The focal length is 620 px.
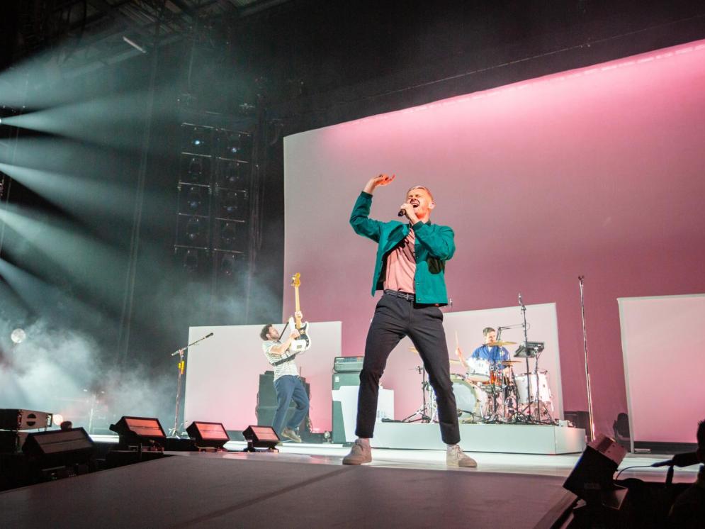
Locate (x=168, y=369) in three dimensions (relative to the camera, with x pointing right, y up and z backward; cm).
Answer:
(-284, -162, -962)

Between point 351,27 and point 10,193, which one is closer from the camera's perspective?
point 351,27

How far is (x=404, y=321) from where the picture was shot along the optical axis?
10.8 ft

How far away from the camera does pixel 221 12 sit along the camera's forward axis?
31.1 feet

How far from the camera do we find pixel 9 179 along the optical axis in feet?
34.0

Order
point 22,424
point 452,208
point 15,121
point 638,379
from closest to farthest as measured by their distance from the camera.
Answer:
1. point 22,424
2. point 638,379
3. point 452,208
4. point 15,121

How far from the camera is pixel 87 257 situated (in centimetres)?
1061

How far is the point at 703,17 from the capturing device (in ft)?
22.8

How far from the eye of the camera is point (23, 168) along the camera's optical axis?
417 inches

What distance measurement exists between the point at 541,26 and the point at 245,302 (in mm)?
5700

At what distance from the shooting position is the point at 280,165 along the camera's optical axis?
10.00 meters

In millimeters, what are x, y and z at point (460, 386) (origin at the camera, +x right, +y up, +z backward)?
(1313, -1489, -7511)

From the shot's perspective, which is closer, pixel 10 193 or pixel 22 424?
pixel 22 424

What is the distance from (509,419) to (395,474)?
4.32 metres

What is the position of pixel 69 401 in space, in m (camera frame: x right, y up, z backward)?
(-4.30, -2.08, -9.51)

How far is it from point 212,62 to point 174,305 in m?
3.81

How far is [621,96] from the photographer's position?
7.65 metres

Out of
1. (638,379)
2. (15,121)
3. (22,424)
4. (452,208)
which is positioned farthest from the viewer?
(15,121)

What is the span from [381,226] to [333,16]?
622cm

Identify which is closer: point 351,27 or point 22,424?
point 22,424

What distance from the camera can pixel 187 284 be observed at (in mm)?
9717

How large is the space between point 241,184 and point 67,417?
438cm

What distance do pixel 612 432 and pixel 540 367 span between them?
1.09 meters
